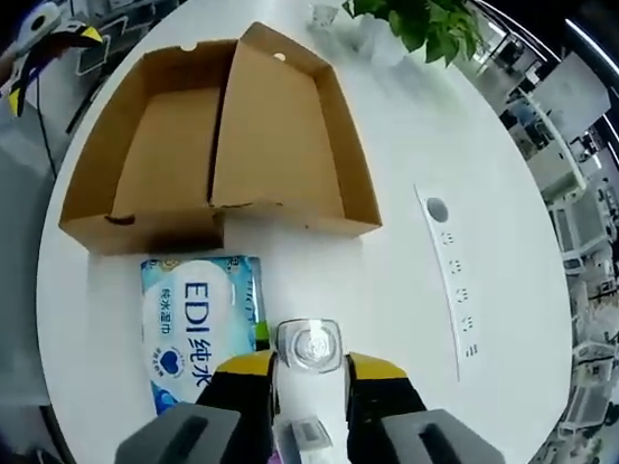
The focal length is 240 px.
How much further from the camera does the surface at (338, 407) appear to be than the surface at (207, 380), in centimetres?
about 6.8 cm

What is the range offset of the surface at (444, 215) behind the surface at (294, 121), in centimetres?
about 5.5 cm

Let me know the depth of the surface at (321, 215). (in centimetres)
about 18.2 cm

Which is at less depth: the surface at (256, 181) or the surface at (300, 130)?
the surface at (256, 181)

